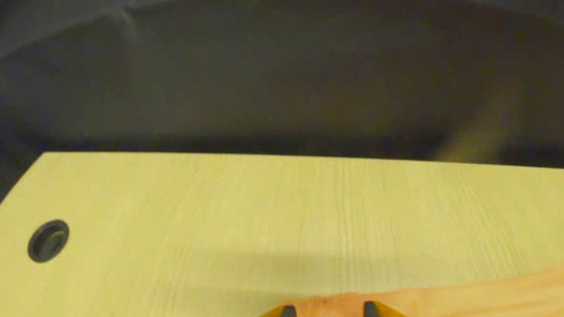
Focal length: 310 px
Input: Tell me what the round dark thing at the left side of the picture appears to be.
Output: It looks like a round black grommet or hole cover set into the tabletop.
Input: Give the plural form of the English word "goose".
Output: Geese
Input: dist the pale wooden table seen at column 310, row 212 to the spot at pixel column 196, row 25 (centimeters)? Number only.
Output: 23.8
Input: Roughly how far is the spot at pixel column 451, row 224 from the spot at pixel column 502, row 182 in the actual scene (centimeters)? Number only.
Output: 11.0
Input: Is the gap between the camera and the spot at pixel column 255, row 187 smaller than 16 cm? True or false?
Output: false
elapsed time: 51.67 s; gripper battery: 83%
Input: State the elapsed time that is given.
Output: 51.67 s
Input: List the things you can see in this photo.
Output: A pale wooden table with a round black fitting, a dark backdrop, a peach-coloured item that looks like cloth, and the orange and dark tips of a gripper.
Input: Checking: how far is the pale wooden table seen at column 310, row 212 from my camera right now (centimeters)? Number only.
Output: 26.8
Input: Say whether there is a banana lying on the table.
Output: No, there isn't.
